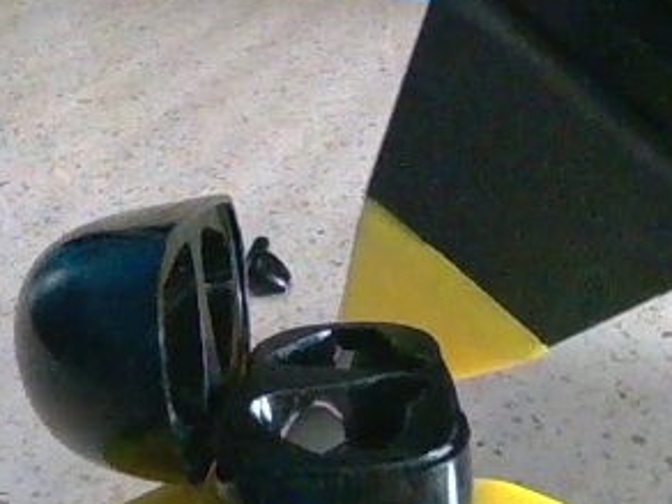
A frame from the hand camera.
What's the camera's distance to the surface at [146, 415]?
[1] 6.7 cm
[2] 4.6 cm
1
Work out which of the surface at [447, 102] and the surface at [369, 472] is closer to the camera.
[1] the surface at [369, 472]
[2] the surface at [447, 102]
1
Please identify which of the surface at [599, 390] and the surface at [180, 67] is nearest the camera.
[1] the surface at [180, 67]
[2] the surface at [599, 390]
2
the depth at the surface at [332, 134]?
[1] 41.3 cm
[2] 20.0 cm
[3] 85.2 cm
1
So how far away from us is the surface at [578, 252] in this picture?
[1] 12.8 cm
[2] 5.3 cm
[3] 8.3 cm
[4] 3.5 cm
1
